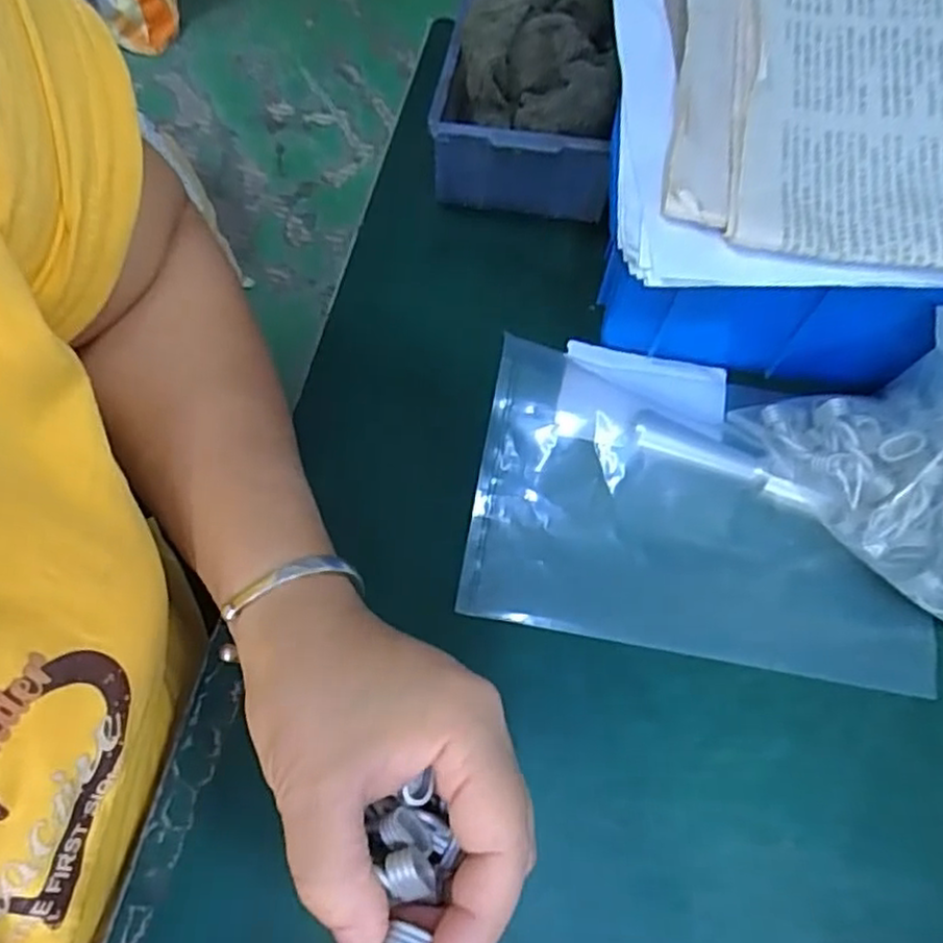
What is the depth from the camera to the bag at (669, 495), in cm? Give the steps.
Opposite edges: (465, 541), (934, 628)
Physical size across the view: about 21.1 cm
Size in the image = sqrt((934 - 465)^2 + (628 - 541)^2) = 477 px
Focal length: about 720 px
Depth = focal length * physical size / size in the image = 720 * 21.1 / 477 = 31.8 cm
